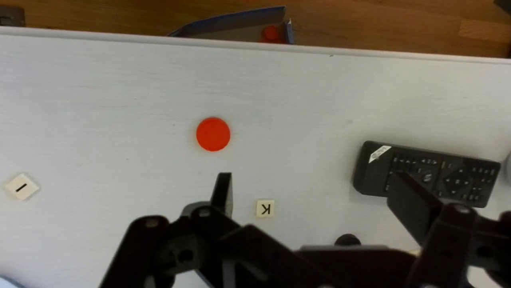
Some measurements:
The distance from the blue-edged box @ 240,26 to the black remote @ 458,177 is 0.538m.
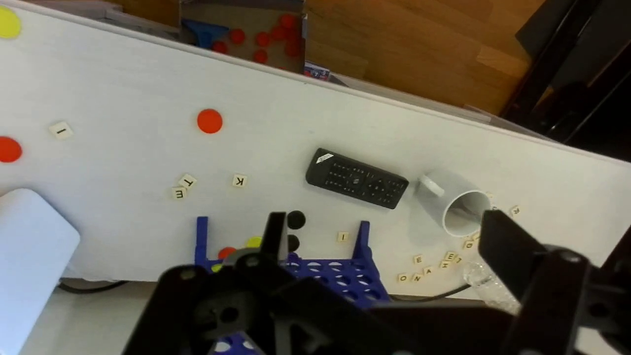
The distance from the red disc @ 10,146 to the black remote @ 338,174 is 0.417m.
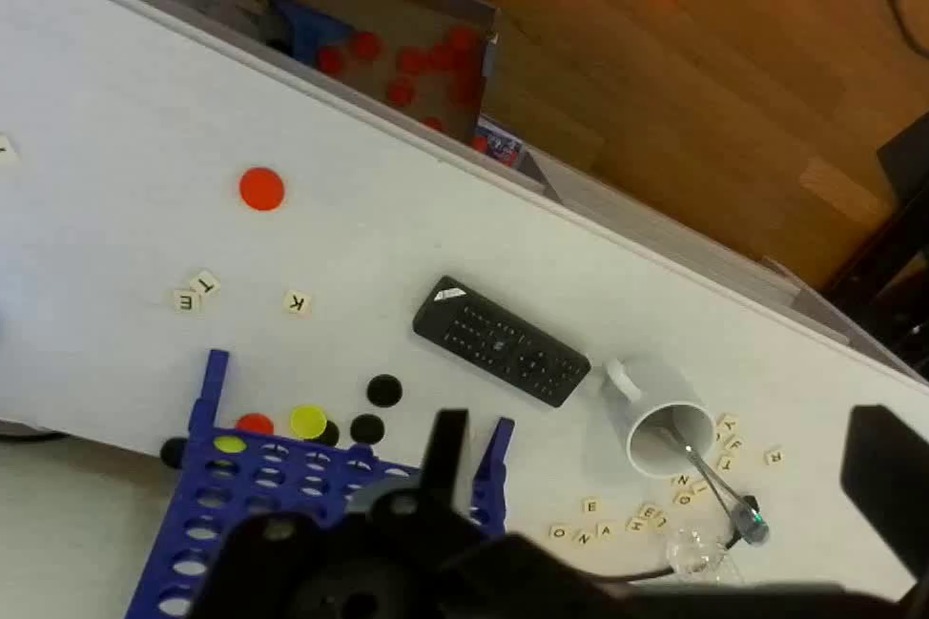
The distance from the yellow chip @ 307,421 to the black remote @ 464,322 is 0.177m.
